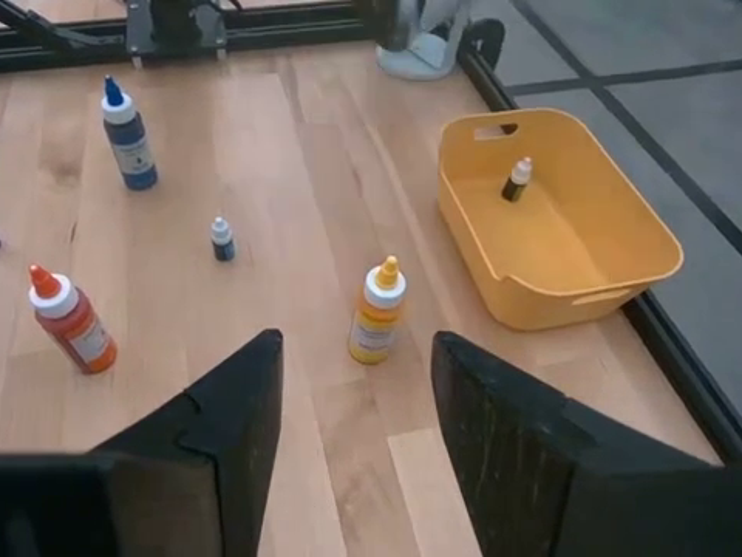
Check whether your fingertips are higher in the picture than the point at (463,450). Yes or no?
yes
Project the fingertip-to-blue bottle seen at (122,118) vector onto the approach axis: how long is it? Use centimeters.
about 37.4 centimetres
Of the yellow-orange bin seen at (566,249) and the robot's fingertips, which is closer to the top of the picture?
the yellow-orange bin seen at (566,249)
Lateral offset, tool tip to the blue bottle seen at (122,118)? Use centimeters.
left 18.2 centimetres
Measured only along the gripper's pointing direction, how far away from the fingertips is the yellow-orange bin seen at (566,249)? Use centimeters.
about 35.7 centimetres
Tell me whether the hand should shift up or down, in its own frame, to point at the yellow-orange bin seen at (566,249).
down
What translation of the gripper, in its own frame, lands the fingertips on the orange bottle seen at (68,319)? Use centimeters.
left 17.6 centimetres, down 9.1 centimetres, forward 20.8 centimetres
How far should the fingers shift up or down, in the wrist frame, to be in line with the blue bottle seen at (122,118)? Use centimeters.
up 2.9 centimetres
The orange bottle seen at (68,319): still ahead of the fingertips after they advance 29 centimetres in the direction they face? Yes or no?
no
